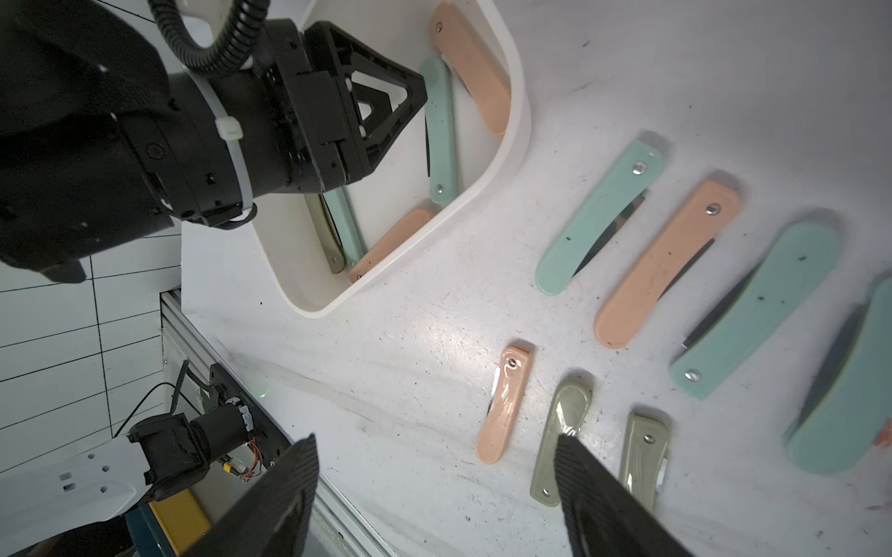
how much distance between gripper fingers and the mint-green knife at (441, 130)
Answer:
8.2in.
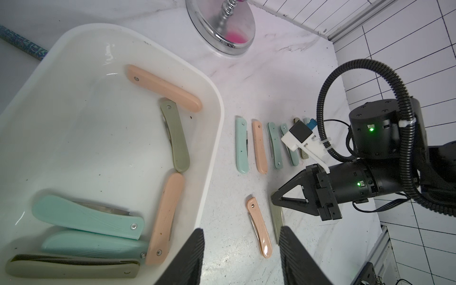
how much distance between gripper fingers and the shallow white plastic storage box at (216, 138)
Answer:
4.9in.
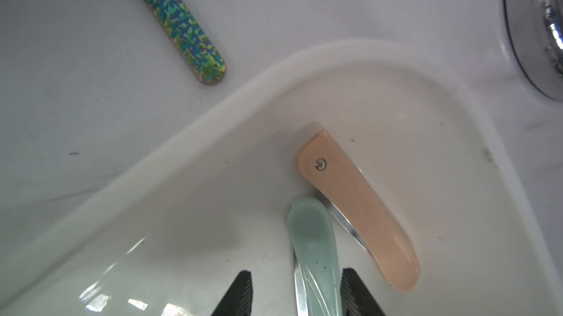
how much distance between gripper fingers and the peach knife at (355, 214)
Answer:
1.9in.
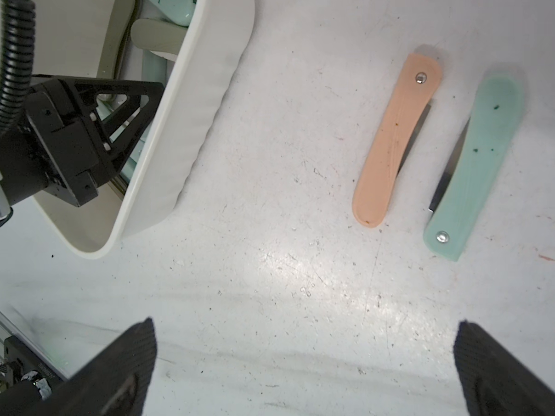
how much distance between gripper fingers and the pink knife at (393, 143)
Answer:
4.6in.
